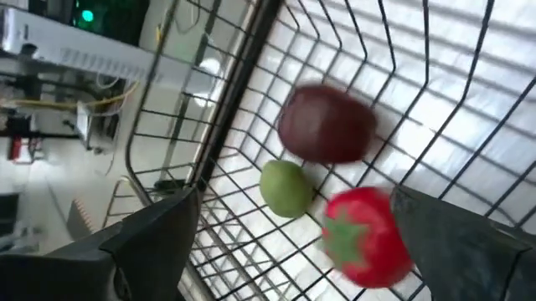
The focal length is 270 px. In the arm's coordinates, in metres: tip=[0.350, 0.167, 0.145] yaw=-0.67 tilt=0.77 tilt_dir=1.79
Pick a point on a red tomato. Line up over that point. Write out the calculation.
Red tomato: at (367, 238)
Where the gripper would land: (369, 192)
Offset right in the image ≈ 0.001 m
Offset up in the image ≈ -0.029 m
Image right, in the arm's axes = (cos(yaw), sin(yaw)) = (cos(-0.67), sin(-0.67)) = (0.784, -0.621)
Image up, in the arm's axes = (-sin(yaw), cos(yaw)) = (0.621, 0.784)
Move = offset right × image right + offset up × image up = 0.001 × (0.784, -0.621) + (-0.029) × (0.621, 0.784) = (-0.017, -0.023) m
New position = tip + move = (0.350, 0.167) + (-0.017, -0.023) = (0.333, 0.144) m
Distance to move = √((-0.017)² + (-0.023)²) = 0.029 m
Lined up before moving (within 0.02 m)? 0.029 ≥ 0.02, so no
